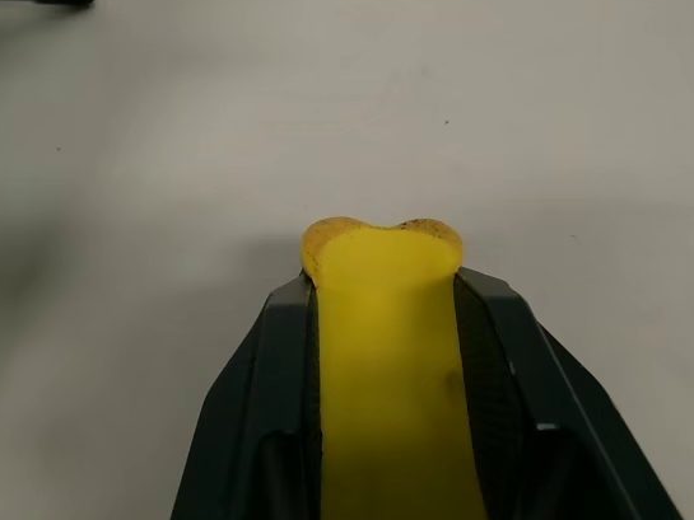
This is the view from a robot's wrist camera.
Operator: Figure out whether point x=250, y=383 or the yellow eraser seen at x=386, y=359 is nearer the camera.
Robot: point x=250, y=383
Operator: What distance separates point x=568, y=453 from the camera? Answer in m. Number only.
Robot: 0.063
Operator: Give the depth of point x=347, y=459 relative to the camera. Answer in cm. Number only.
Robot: 8.0
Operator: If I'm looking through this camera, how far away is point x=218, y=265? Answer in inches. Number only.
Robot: 4.6
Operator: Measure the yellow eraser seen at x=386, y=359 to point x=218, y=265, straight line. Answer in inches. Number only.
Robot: 2.0
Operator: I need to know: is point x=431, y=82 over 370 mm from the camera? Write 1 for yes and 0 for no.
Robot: 0
